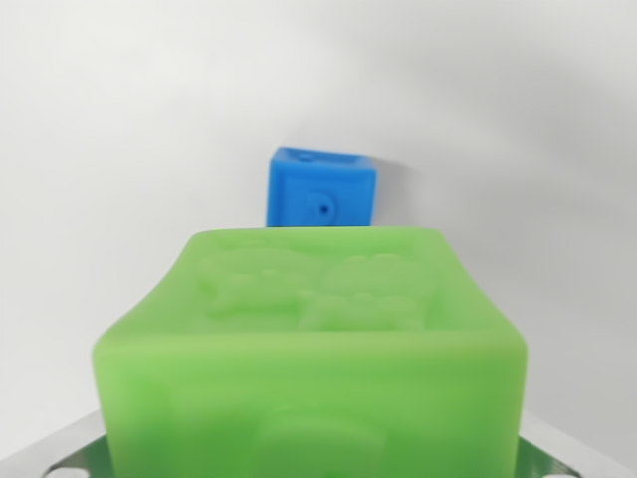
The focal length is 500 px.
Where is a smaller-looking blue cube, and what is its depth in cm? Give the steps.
Pixel: (320, 189)
Edge pixels: (267, 186), (374, 193)
Size in the image = √((374 − 267)² + (193 − 186)²) = 107 px
True size ≈ 5.4 cm
Distance = focal length × true size / size in the image = 500 × 5.4 / 107 = 25.2 cm
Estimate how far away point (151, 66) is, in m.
0.290
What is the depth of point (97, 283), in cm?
32.5
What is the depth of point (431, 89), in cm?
29.1
